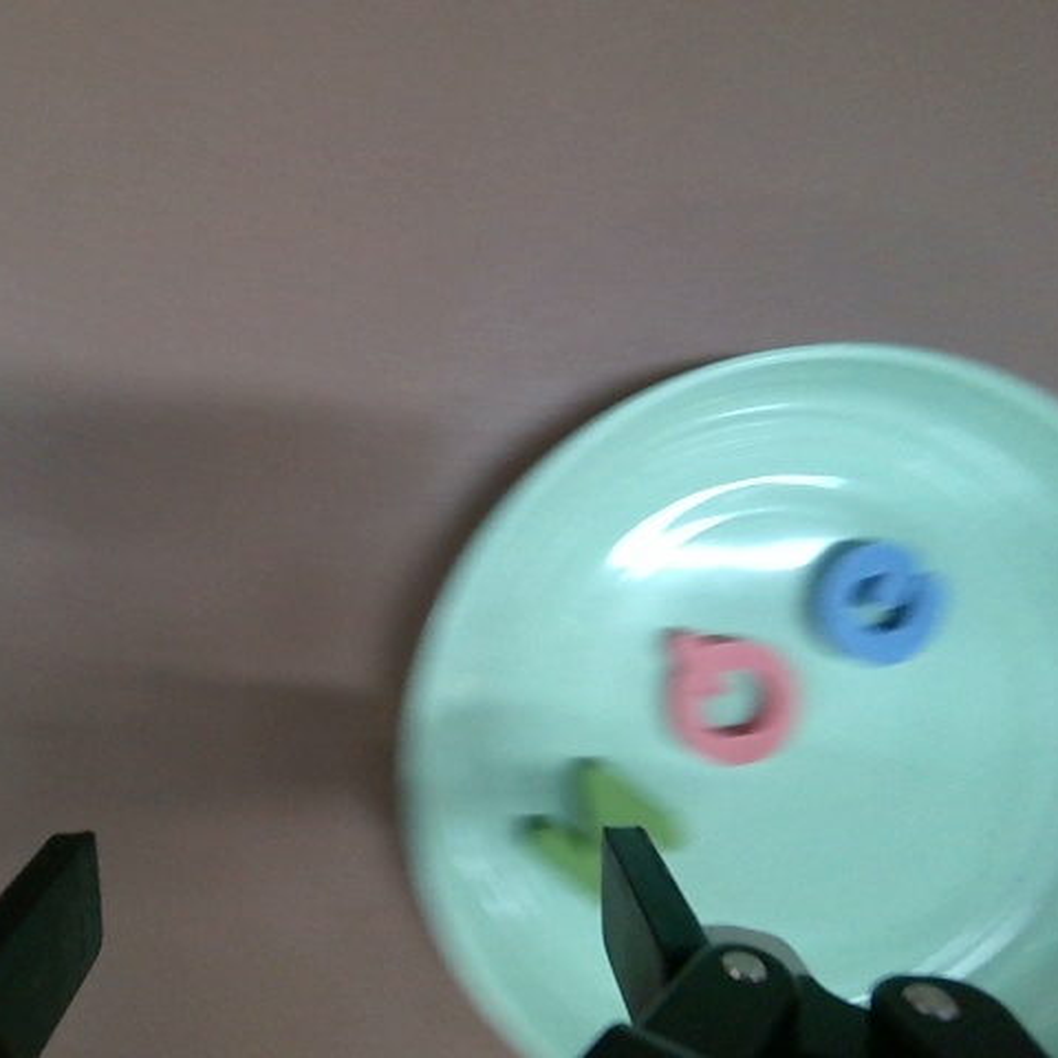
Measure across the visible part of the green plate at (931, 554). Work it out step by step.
Physical span ~ 14.5 cm
Edge pixels: (751, 355), (751, 926)
Span in the image = 926 - 355 = 571 px
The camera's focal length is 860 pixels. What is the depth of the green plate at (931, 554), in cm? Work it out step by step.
Distance = focal length * physical span / span in the image = 860 * 14.5 / 571 = 21.8 cm
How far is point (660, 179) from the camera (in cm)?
21.2
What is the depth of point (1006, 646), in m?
0.215
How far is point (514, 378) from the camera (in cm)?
21.4
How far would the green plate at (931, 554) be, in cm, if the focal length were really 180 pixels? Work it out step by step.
Distance = focal length * physical span / span in the image = 180 * 14.5 / 571 = 4.6 cm
